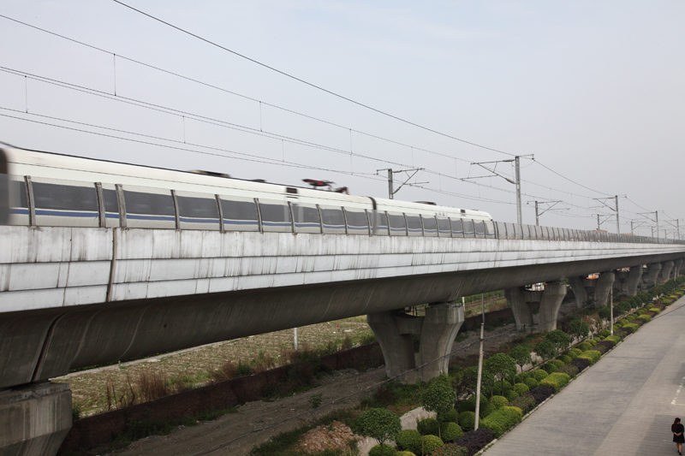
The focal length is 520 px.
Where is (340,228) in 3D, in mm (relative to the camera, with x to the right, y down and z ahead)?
(-81, 32, 19438)

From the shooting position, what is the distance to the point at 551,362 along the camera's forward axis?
36.6m

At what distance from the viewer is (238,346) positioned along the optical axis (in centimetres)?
4681

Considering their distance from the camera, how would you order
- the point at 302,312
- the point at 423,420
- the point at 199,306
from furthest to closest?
the point at 423,420, the point at 302,312, the point at 199,306

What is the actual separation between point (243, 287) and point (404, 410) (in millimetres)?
14981

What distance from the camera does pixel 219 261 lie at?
1390 cm

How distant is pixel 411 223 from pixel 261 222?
9.91 m

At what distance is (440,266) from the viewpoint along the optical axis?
2498 centimetres

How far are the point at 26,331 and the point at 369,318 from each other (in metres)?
22.2

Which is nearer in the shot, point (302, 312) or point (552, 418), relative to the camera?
point (302, 312)

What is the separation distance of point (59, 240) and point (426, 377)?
79.1 feet

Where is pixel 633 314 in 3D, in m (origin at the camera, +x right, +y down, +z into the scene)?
(35.04, 10.42, 62.22)

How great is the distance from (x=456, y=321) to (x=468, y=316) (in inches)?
1248

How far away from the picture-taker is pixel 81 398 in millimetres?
29531

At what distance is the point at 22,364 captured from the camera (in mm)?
11250

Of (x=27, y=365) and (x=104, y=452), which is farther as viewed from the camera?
(x=104, y=452)

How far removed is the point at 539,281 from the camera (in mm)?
44312

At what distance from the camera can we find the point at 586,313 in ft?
202

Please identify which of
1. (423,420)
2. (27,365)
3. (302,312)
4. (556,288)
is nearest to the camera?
(27,365)

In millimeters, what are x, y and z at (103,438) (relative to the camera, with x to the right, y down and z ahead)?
(-10171, 8952, 21938)

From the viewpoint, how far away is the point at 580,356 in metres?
38.4

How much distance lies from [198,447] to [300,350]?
20.4 m

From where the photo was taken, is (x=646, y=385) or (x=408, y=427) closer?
(x=408, y=427)
